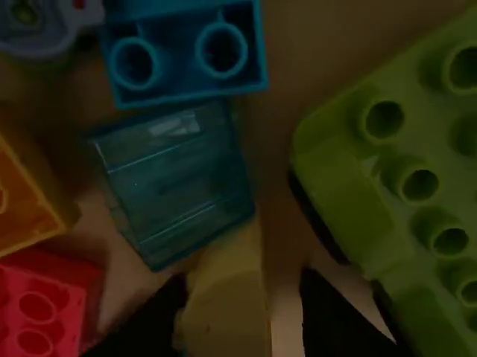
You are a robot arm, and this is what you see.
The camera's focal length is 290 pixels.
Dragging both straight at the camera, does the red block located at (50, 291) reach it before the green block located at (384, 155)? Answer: no
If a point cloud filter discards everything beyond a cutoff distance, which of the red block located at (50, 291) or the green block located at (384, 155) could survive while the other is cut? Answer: the green block
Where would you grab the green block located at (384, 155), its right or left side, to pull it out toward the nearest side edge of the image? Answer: right
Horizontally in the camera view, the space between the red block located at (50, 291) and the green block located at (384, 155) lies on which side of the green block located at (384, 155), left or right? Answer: left
